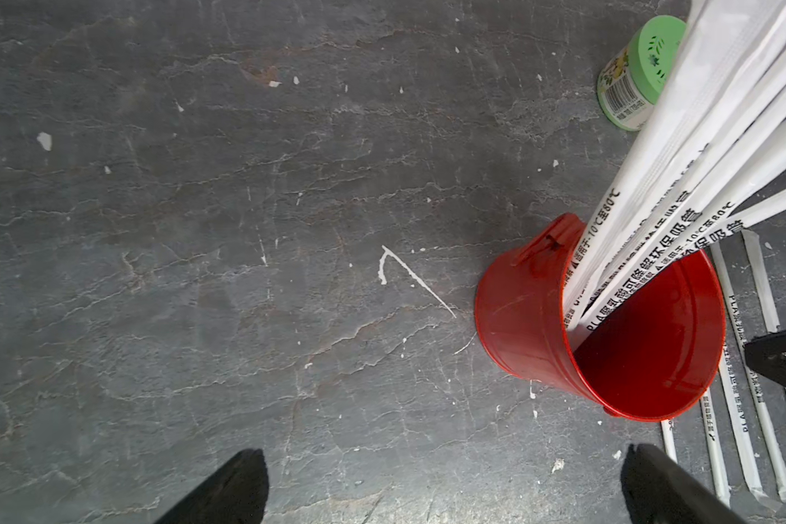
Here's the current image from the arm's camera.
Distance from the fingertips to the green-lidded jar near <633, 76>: 12 inches.
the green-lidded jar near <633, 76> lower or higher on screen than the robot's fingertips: Higher.
